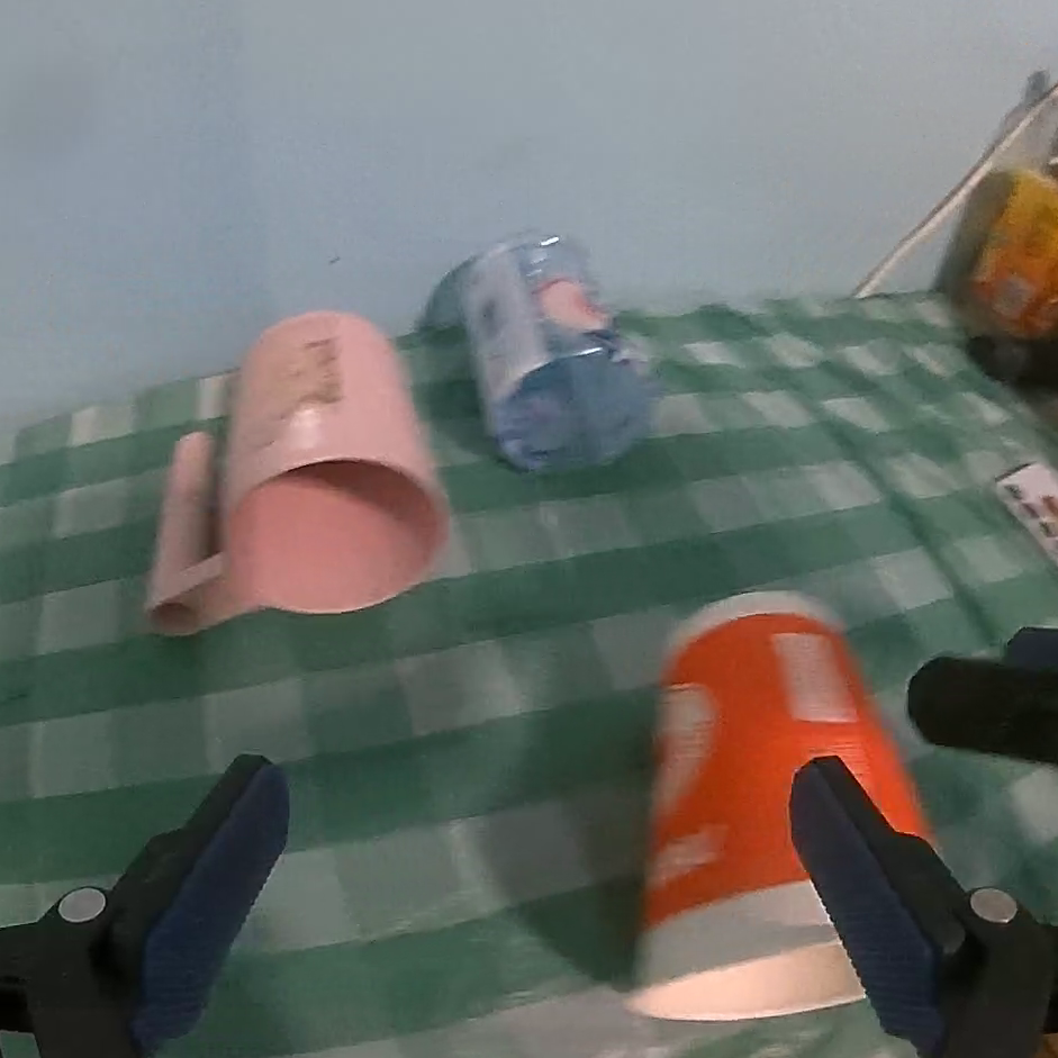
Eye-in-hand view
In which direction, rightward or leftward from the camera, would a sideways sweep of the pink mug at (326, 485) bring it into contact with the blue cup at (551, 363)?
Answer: Rightward.
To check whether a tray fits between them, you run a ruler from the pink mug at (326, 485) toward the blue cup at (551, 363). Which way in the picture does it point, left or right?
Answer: Right.
